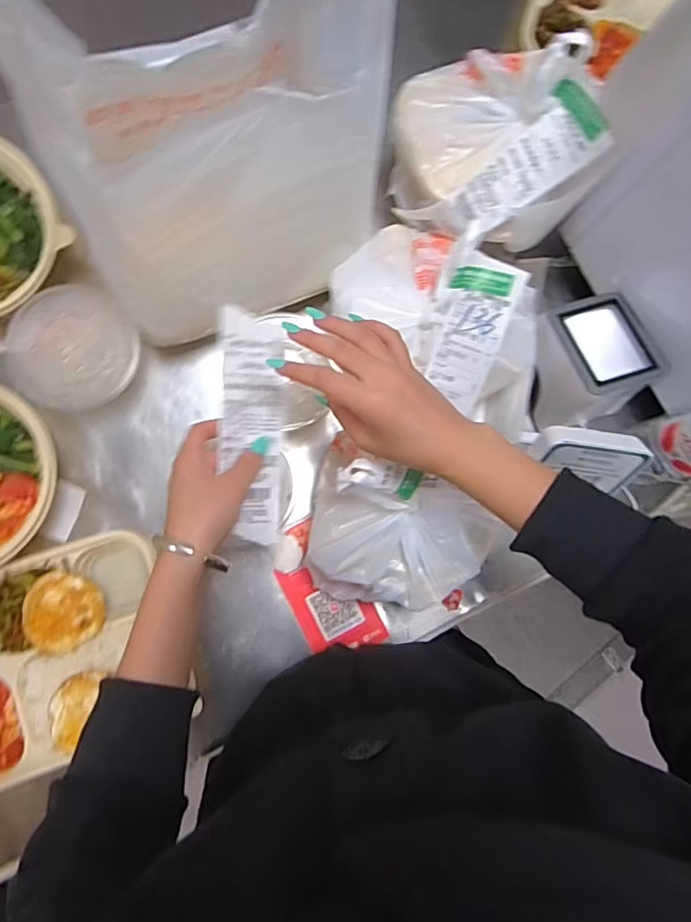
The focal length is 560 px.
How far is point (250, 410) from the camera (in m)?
0.453
